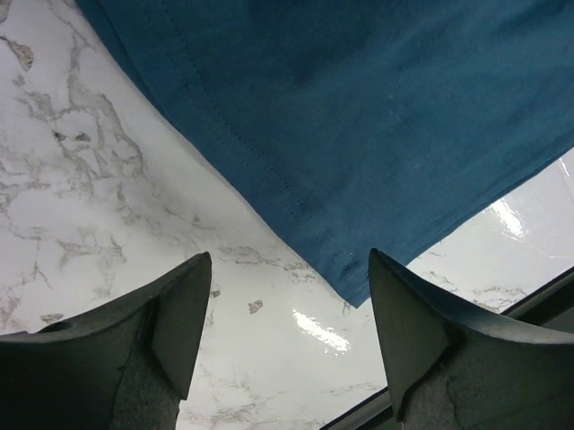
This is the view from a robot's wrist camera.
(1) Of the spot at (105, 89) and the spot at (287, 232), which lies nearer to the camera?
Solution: The spot at (105, 89).
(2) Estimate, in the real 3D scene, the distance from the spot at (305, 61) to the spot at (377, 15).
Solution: 29 mm.
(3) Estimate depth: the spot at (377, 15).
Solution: 122 mm.
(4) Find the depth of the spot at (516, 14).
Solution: 128 mm.
